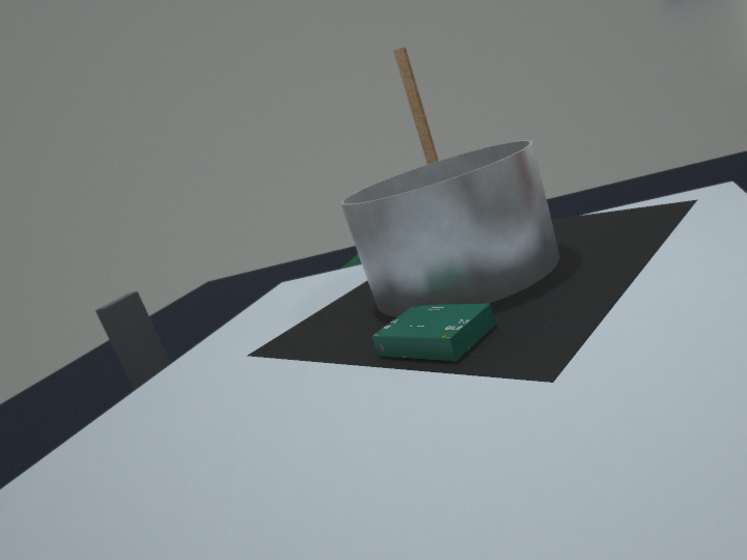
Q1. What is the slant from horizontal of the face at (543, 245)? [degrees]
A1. 89

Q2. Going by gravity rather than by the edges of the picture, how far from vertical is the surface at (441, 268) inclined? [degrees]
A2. 1

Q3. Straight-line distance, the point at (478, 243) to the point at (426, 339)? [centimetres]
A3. 14.3

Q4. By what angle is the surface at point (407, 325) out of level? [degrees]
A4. 0

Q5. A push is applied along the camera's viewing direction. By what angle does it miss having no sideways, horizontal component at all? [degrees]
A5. 75

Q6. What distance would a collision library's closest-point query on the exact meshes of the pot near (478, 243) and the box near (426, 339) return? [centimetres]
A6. 1.8

